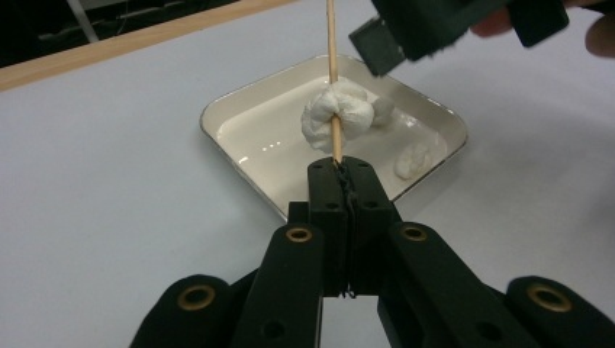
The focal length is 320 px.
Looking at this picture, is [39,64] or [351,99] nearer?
[351,99]

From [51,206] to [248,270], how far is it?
13.9 centimetres

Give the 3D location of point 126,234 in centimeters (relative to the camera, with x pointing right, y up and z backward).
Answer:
(-10.8, -3.6, -18.6)

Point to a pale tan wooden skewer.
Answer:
(332, 44)

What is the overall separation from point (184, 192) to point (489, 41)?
1.126ft

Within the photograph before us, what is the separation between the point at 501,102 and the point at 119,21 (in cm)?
192.9

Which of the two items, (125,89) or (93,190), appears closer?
(93,190)

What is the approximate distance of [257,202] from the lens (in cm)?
20.1

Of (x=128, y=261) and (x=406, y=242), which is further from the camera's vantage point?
(x=128, y=261)

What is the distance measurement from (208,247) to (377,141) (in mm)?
139

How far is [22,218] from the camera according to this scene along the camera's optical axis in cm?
19.4

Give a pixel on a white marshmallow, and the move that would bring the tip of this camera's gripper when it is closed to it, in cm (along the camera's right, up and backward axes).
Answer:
(341,115), offset (0.6, 3.5, -3.3)

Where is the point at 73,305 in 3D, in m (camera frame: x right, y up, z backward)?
(-0.120, -0.067, -0.160)

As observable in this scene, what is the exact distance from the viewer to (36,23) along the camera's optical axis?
1.416 meters

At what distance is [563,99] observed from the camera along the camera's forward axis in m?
0.270

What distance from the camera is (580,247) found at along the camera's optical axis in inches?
7.06

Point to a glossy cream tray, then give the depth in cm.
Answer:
(247, 123), 24.9 cm

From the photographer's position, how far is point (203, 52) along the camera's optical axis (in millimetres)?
326

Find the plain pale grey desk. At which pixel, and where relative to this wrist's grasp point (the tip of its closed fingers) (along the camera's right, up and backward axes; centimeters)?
[109,189], offset (-14.2, -0.2, -9.6)

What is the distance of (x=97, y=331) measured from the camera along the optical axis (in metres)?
0.151

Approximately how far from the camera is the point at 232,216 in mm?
194
